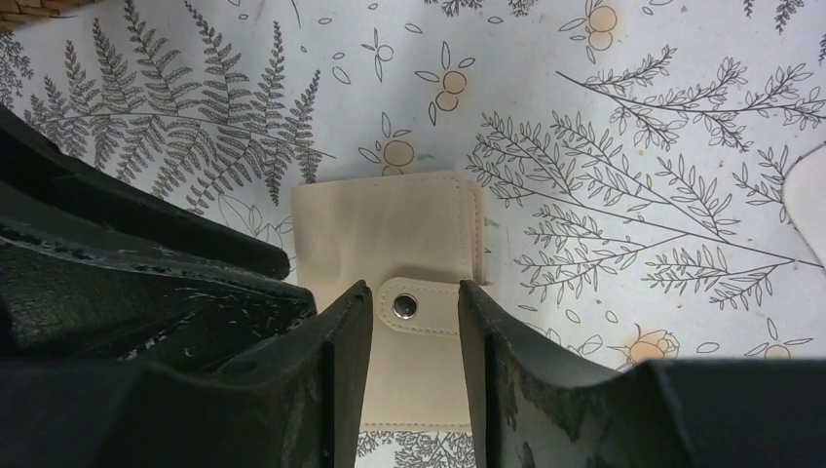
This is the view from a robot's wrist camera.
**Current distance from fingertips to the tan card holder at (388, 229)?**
About 3.1 cm

